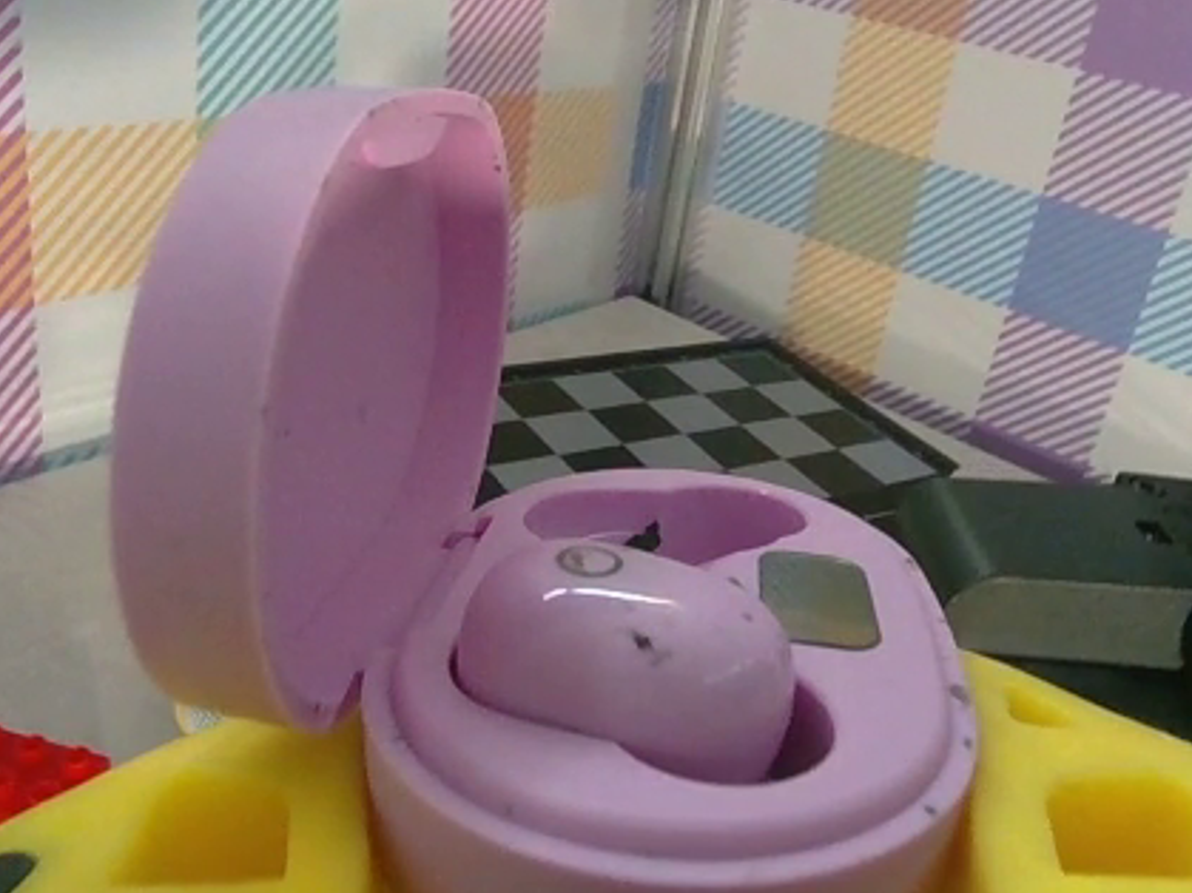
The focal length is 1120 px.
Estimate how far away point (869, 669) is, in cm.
7.1
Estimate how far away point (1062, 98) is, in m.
0.76
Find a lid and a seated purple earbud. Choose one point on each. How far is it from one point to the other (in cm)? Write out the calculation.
Lid: at (368, 194), depth ≈ 8.0 cm
Seated purple earbud: at (638, 649), depth ≈ 6.4 cm
Gap across the image ≈ 3.4 cm
Depth gap = 8.0 − 6.4 = 1.6 cm
Straight-line distance = √(gap across the image² + depth gap²) = √(3.4² + 1.6²) = 3.8 cm
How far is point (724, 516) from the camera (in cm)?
10.3
